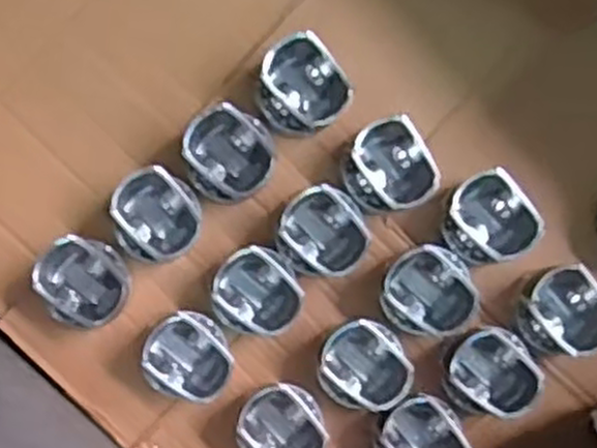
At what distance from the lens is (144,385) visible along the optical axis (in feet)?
2.207

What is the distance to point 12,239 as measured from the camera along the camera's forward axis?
0.666m

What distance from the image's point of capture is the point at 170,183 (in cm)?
64.4

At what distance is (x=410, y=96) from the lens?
72.3 centimetres

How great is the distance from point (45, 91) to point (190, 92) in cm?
13.1

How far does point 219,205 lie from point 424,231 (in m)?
0.178

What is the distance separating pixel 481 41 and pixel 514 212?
0.143 m

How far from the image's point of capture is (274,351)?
690mm

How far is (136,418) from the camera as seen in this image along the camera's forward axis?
66.8 centimetres

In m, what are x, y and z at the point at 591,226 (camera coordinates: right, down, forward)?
(0.253, 0.006, 0.755)

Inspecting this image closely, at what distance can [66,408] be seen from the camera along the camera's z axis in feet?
2.075

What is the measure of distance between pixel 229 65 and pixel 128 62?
8.9 centimetres

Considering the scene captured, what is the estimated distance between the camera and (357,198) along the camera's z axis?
0.689 meters

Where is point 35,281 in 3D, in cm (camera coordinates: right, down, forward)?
(-21.0, 4.5, 61.0)

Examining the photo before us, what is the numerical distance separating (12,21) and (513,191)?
456 millimetres

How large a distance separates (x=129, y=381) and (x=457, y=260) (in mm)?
297

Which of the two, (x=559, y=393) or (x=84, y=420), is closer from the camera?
(x=84, y=420)

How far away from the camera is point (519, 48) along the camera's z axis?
0.700 m

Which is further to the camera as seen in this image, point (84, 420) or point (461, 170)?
point (461, 170)

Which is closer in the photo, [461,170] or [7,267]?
[7,267]

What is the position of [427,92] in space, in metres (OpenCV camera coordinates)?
(0.107, -0.109, 0.724)
